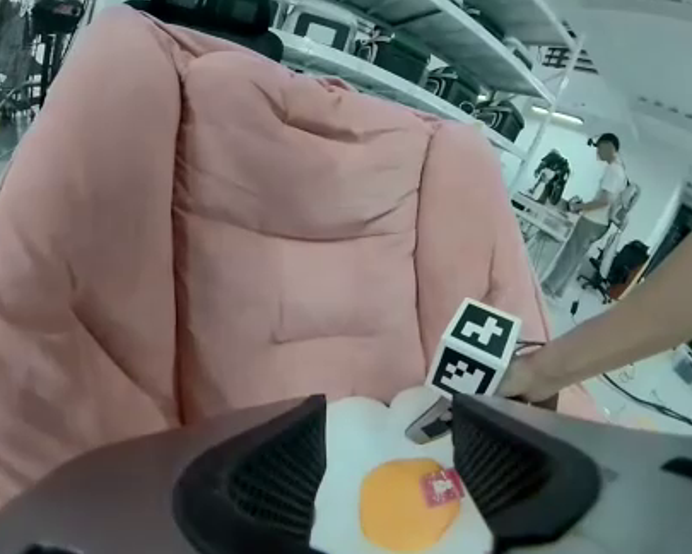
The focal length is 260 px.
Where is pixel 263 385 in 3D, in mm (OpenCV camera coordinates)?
(-107, 137, 316)

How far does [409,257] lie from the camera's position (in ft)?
1.349

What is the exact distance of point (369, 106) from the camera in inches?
13.07

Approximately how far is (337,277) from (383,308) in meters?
0.085

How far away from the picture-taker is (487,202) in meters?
0.382

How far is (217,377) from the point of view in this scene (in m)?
0.285

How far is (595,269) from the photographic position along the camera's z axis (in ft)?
9.897

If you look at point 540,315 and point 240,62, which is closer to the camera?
point 240,62

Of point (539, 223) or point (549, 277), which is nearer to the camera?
point (539, 223)

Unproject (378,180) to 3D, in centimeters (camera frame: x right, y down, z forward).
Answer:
(4.4, -14.0, 35.5)

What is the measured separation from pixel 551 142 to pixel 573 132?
0.499 m

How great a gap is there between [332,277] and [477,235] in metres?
0.240

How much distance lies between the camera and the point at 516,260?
1.180 ft

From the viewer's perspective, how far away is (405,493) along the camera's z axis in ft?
0.846

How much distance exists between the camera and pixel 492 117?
1260 mm

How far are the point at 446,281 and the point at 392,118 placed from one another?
0.884 feet

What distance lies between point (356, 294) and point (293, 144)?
0.720ft

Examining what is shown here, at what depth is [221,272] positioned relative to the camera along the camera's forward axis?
29.4 centimetres

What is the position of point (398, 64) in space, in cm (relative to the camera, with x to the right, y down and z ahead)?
(21.7, -101.6, 99.4)

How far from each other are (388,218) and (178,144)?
11.59 inches

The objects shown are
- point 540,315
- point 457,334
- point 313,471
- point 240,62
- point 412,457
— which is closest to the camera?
point 313,471

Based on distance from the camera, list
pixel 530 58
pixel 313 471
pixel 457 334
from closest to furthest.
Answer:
pixel 313 471, pixel 457 334, pixel 530 58

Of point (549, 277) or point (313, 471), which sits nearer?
point (313, 471)
